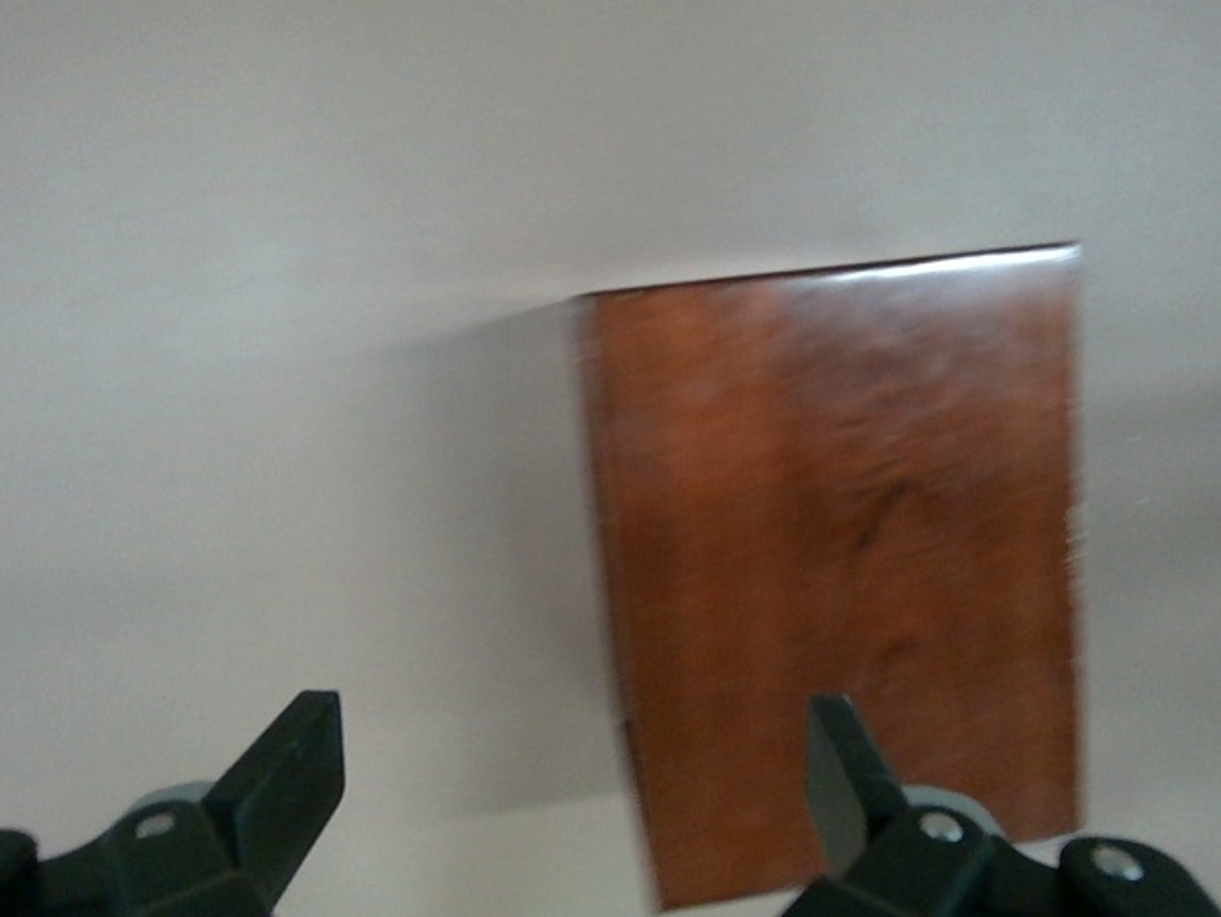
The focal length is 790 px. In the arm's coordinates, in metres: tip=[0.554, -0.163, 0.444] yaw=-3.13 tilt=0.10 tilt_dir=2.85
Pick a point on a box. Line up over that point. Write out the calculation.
Box: at (840, 548)
Spot straight below the gripper: (556, 450)
Error right in the picture ~ 0.148 m
Error up in the picture ~ -0.030 m
Picture right, in the arm's axes = (cos(yaw), sin(yaw)) = (cos(-3.13), sin(-3.13)) = (-1.000, -0.012)
Picture up, in the arm's axes = (-sin(yaw), cos(yaw)) = (0.012, -1.000)
Move = error right * picture right + error up * picture up = 0.148 * (-1.000, -0.012) + (-0.030) * (0.012, -1.000) = (-0.148, 0.028) m
Goal = tip + move = (0.554, -0.163) + (-0.148, 0.028) = (0.406, -0.135) m
Distance to move = sqrt((-0.148)**2 + 0.028**2) = 0.151 m
Lined up already (within 0.02 m)? 0.151 >= 0.02, so no
